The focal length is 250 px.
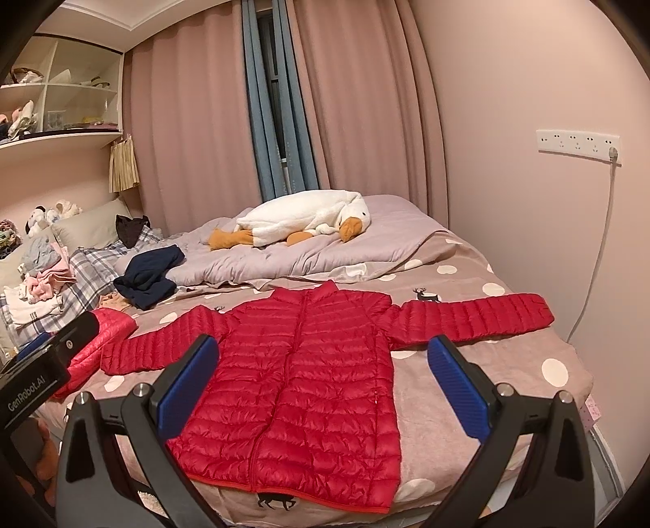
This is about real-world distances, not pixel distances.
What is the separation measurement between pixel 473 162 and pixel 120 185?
2416mm

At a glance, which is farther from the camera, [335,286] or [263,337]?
[335,286]

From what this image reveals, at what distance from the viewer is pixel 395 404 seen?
353 mm

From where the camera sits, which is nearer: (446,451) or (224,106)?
(446,451)

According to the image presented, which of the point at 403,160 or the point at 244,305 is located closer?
the point at 244,305

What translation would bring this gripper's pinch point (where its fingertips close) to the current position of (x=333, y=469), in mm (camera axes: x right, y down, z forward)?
(10, 225, 117)

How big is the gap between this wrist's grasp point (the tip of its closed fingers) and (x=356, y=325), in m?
0.406

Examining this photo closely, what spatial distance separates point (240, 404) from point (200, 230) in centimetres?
135.8

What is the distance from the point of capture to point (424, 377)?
1.285ft

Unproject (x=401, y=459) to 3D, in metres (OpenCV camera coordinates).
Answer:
(0.106, 0.263, 0.258)

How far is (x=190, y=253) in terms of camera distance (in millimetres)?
1145

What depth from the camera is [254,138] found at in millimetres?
1413

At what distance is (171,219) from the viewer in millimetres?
1600

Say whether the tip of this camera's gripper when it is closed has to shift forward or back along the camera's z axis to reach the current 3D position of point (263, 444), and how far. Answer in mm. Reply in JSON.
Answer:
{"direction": "forward", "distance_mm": 128}

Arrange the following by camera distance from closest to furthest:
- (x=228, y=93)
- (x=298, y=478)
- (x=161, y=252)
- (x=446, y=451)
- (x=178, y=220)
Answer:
(x=298, y=478), (x=446, y=451), (x=161, y=252), (x=228, y=93), (x=178, y=220)

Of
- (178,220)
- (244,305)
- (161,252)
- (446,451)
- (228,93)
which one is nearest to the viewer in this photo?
(446,451)

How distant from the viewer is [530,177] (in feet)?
2.416

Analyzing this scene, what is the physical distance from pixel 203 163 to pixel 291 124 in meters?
0.664

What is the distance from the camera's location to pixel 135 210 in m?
1.551

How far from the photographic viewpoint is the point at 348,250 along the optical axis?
2.851ft

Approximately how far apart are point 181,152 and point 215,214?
54.1cm

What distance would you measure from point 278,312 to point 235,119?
1411mm

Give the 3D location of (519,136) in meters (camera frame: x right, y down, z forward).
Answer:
(0.844, -0.572, 0.717)

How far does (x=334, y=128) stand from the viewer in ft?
4.543

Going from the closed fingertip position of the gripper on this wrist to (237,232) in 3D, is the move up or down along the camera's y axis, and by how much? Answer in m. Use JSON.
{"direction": "up", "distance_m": 0.190}

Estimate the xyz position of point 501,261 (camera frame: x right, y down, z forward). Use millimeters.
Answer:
(931, -34, 1075)

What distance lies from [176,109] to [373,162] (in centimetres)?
146.4
